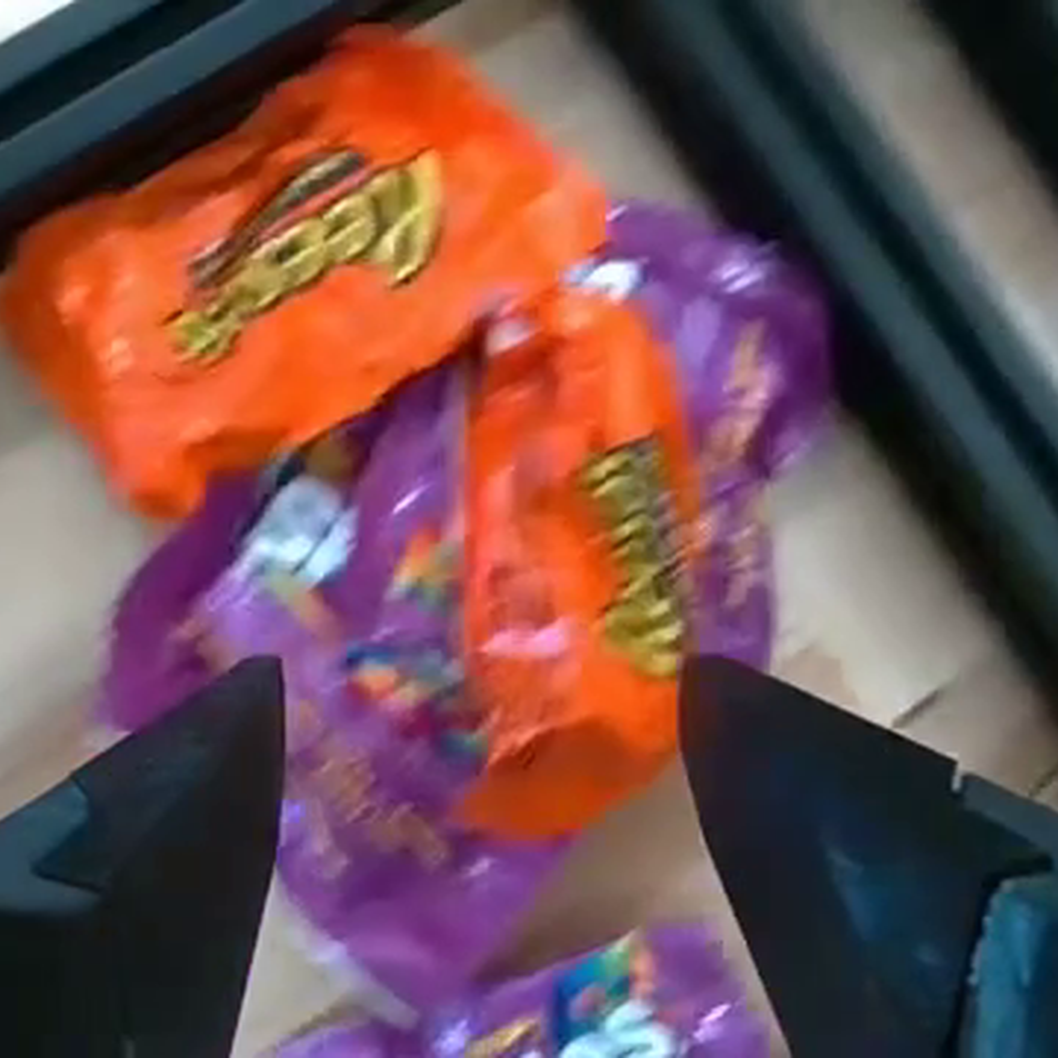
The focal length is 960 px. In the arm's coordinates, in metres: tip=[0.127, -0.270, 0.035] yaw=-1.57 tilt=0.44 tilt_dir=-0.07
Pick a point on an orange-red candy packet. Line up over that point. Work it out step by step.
Orange-red candy packet: at (227, 298)
Where the gripper would land: (486, 683)
Gap right in the picture ≈ -0.039 m
Gap up in the picture ≈ 0.057 m
Picture right, in the arm's axes = (cos(yaw), sin(yaw)) = (cos(-1.57), sin(-1.57)) = (0.001, -1.000)
Picture up, in the arm's axes = (-sin(yaw), cos(yaw)) = (1.000, 0.001)
Move = gap right * picture right + gap up * picture up = -0.039 * (0.001, -1.000) + 0.057 * (1.000, 0.001) = (0.057, 0.039) m
New position = tip + move = (0.127, -0.270) + (0.057, 0.039) = (0.184, -0.231) m
Distance to move = sqrt(0.057^2 + 0.039^2) = 0.069 m
Lined up before moving (within 0.02 m)? 0.069 >= 0.02, so no
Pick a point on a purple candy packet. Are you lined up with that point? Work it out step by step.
Purple candy packet: at (645, 997)
Where the gripper would land: (486, 683)
Gap right in the picture ≈ 0.026 m
Gap up in the picture ≈ -0.050 m
Picture right, in the arm's axes = (cos(yaw), sin(yaw)) = (cos(-1.57), sin(-1.57)) = (0.001, -1.000)
Picture up, in the arm's axes = (-sin(yaw), cos(yaw)) = (1.000, 0.001)
Move = gap right * picture right + gap up * picture up = 0.026 * (0.001, -1.000) + (-0.050) * (1.000, 0.001) = (-0.050, -0.026) m
New position = tip + move = (0.127, -0.270) + (-0.050, -0.026) = (0.077, -0.296) m
Distance to move = sqrt((-0.050)^2 + (-0.026)^2) = 0.056 m
Lined up (within 0.02 m)? 0.056 >= 0.02, so no
